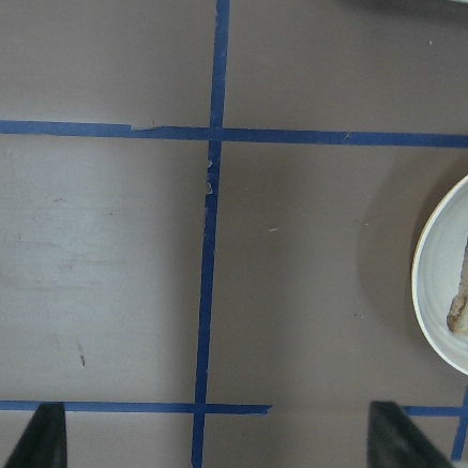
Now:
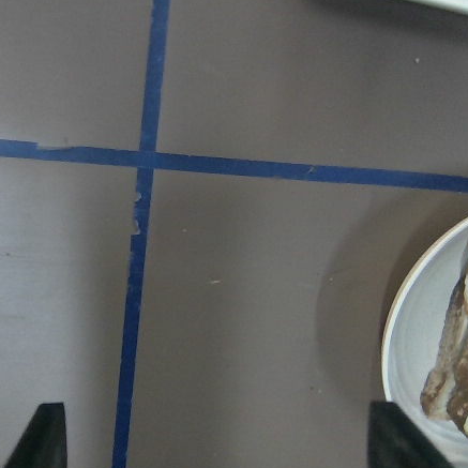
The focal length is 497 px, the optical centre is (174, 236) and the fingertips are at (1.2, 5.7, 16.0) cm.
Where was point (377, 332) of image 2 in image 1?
[407, 266]
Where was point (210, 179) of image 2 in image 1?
[266, 147]
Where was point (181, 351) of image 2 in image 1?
[248, 287]
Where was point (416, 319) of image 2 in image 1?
[439, 254]
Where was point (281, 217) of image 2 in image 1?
[324, 175]
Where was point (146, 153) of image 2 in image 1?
[215, 129]
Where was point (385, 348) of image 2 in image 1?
[413, 276]
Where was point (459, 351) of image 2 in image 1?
out of view
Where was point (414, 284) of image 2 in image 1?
[434, 225]
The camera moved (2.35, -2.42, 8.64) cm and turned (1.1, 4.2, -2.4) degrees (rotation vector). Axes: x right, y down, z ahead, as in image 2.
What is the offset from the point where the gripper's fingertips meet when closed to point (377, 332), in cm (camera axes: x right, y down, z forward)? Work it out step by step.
Same point in image 1: (407, 266)
Lens distortion: small
Corrected for the turn = (407, 266) rotated by (-1.1, -4.2, 2.4) degrees = (363, 283)
Disparity in y = 283 - 332 = -49 px
Pixels from centre = 283 - 236 = 47 px
Depth = (focal length · move down - pixels from centre · move ahead) / disparity = (497 · (-2.42) - 47 · 8.64) / (-49) = (-1202.74 - 406.08) / (-49) = -1608.82 / (-49) = 32.8 cm
Right of the camera = (x - centre x) · depth / focal length = (377 - 174) · 32.8 / 497 = 13.4 cm
Down from the camera = (y - centre y) · depth / focal length = (332 - 236) · 32.8 / 497 = 6.3 cm
Offset = (right, down, depth) - fingertips = (13.4, 6.3, 32.8) - (1.2, 5.7, 16.0) = (12.2, 0.6, 16.8) cm
Between the fingers? no
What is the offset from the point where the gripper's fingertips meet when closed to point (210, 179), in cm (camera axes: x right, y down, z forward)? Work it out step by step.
Same point in image 1: (266, 147)
Lens distortion: small
Corrected for the turn = (266, 147) rotated by (-1.1, -4.2, 2.4) degrees = (232, 161)
Disparity in x = 232 - 210 = 22 px
Pixels from centre = 232 - 174 = 58 px
Depth = (focal length · move right - pixels from centre · move ahead) / disparity = (497 · 2.35 - 58 · 8.64) / 22 = (1167.95 - 501.12) / 22 = 666.83 / 22 = 30.3 cm
Right of the camera = (x - centre x) · depth / focal length = (210 - 174) · 30.3 / 497 = 2.2 cm
Down from the camera = (y - centre y) · depth / focal length = (179 - 236) · 30.3 / 497 = -3.5 cm
Offset = (right, down, depth) - fingertips = (2.2, -3.5, 30.3) - (1.2, 5.7, 16.0) = (1.0, -9.2, 14.3) cm
Between the fingers? no
